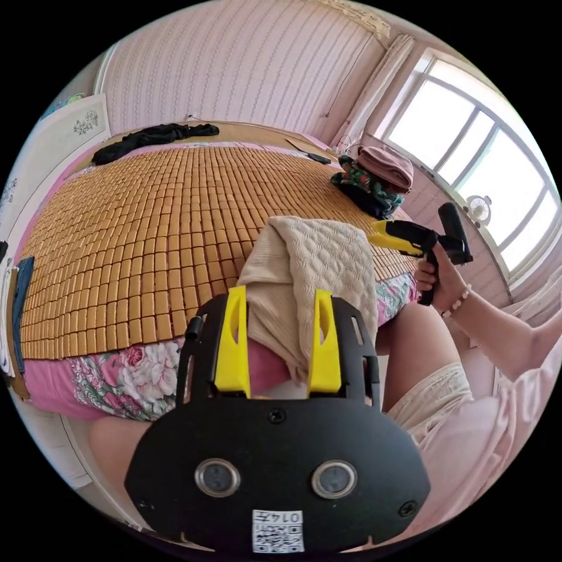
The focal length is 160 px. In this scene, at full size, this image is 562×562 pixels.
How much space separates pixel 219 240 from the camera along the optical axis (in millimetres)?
315

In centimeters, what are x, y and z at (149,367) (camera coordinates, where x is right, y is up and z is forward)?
(-19.1, -11.7, 17.3)

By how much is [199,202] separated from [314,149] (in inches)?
48.75

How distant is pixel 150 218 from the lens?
0.959 feet

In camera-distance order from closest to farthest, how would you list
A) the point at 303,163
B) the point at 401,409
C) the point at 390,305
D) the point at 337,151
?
the point at 401,409
the point at 390,305
the point at 303,163
the point at 337,151

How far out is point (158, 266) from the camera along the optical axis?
0.248 m

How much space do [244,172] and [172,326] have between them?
1.856ft

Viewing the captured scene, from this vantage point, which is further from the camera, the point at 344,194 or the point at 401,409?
the point at 344,194

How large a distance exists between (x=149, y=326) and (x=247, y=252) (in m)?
0.224

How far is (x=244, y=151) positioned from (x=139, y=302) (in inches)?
31.72

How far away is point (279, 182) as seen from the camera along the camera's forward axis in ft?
1.756

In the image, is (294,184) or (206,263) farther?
(294,184)

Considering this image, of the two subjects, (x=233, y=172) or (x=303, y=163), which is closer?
(x=233, y=172)

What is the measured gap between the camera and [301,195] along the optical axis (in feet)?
1.735

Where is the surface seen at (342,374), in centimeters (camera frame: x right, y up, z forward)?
(2.6, -3.9, 6.5)

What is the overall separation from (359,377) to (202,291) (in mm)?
259

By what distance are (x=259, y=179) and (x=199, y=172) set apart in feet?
0.702

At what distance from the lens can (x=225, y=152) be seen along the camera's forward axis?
583 mm

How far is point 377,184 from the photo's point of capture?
0.558m

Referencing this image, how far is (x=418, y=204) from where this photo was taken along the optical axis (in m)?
1.186

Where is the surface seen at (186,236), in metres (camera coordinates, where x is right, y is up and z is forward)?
(-0.197, 0.102, 0.295)

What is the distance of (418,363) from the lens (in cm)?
26.8

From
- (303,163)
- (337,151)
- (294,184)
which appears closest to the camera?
(294,184)
